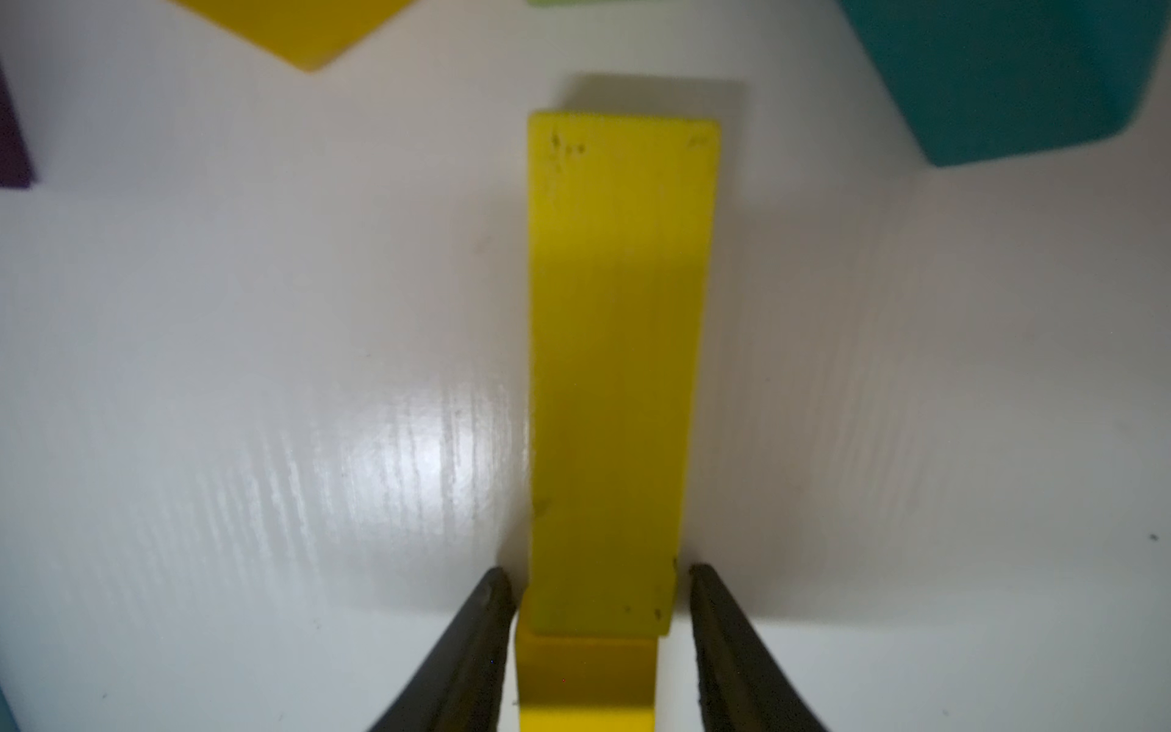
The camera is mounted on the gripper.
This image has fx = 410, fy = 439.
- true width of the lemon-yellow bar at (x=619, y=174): 2.9 cm
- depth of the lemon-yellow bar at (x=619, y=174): 6.4 cm
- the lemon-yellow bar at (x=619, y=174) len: 9.0 cm
